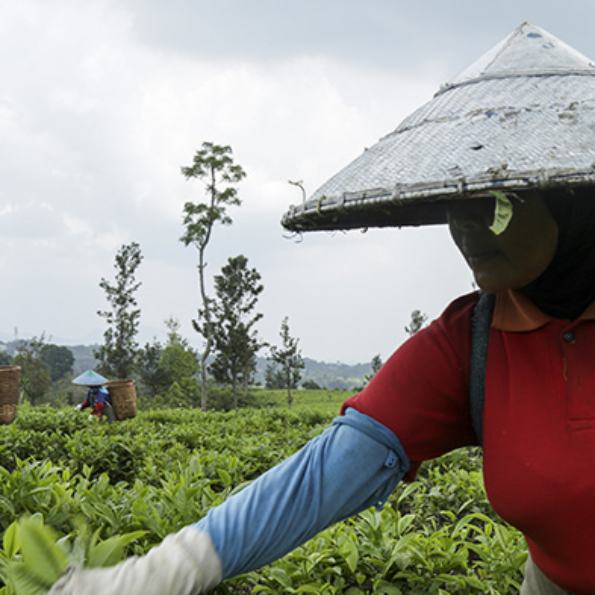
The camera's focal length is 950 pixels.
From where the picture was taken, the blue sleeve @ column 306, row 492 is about 1106 millimeters away.
